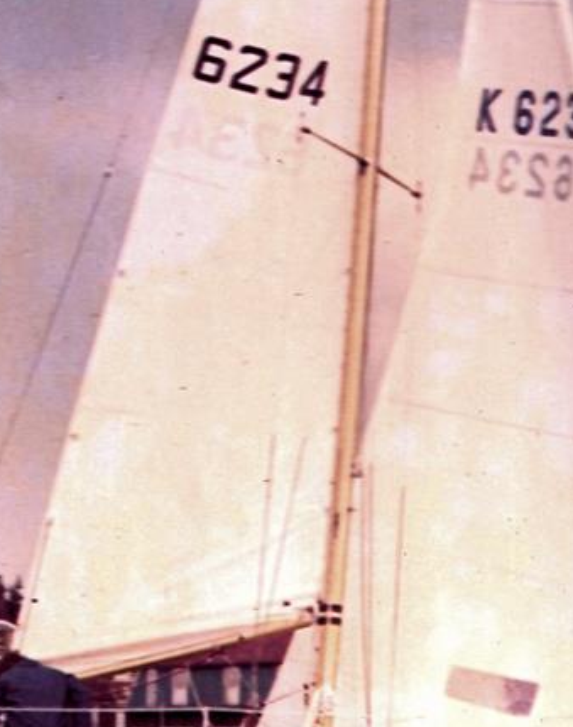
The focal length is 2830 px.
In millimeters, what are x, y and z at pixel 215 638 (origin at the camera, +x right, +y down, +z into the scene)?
(-502, 1945, 20153)

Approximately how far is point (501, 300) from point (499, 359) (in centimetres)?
44

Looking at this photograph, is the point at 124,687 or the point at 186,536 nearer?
the point at 186,536

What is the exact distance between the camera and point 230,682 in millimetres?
49945

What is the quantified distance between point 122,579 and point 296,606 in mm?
1263

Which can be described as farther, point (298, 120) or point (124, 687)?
point (124, 687)

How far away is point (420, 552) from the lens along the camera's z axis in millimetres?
19616

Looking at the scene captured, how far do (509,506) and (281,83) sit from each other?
11.8 ft

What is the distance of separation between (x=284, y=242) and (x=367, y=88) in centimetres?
126

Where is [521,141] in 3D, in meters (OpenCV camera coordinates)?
(1.67, -1.58, 20.07)

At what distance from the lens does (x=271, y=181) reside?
806 inches

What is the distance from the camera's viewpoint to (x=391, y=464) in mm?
19830

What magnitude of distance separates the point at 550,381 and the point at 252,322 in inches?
89.7

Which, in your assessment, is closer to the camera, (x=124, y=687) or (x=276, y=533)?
(x=276, y=533)

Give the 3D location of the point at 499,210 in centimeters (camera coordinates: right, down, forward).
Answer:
(150, -108, 1992)

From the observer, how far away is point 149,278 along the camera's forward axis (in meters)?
20.5

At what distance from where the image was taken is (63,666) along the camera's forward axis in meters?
20.3

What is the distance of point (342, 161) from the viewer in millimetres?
20345

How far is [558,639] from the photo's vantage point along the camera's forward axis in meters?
19.0

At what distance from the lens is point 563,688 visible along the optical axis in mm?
19007

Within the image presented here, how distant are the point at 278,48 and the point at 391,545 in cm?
374
